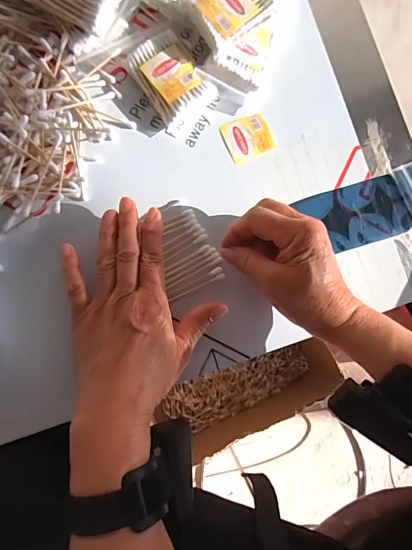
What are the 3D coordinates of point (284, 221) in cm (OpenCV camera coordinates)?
(5.8, -3.9, 26.8)

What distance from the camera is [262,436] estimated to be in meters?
0.79

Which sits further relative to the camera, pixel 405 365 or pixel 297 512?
pixel 297 512

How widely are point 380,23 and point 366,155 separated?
2.724ft

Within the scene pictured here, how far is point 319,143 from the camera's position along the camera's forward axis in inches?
14.11

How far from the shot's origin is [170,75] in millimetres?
329

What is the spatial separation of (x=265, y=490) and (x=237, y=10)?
436 millimetres

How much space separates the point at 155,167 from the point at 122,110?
61 millimetres

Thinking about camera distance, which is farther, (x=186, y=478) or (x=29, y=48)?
(x=29, y=48)

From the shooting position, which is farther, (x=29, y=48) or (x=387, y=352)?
(x=29, y=48)

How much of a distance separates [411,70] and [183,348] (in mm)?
1016

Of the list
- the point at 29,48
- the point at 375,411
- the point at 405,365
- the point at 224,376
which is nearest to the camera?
the point at 405,365

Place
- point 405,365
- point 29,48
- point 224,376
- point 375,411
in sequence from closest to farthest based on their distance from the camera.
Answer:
point 405,365
point 375,411
point 29,48
point 224,376

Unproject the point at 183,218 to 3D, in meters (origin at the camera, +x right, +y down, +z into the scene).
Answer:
(-0.021, -0.052, 0.332)

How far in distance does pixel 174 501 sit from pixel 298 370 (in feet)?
1.75

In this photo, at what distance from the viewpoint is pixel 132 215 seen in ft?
0.99

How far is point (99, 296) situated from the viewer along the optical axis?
29.1cm

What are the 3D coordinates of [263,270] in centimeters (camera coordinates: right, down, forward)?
(4.4, -0.3, 28.0)

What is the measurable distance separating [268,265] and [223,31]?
0.21 metres

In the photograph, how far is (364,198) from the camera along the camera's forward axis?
0.36 meters

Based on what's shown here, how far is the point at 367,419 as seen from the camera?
0.949 ft

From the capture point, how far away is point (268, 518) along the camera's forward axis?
0.32 metres

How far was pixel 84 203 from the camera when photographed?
32.6 cm
